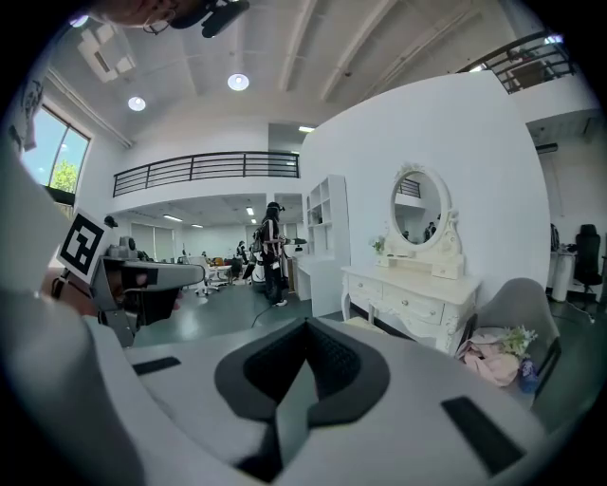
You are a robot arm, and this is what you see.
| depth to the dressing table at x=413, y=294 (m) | 0.60 |
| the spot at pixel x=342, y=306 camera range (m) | 1.28 |
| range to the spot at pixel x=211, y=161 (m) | 3.11 |
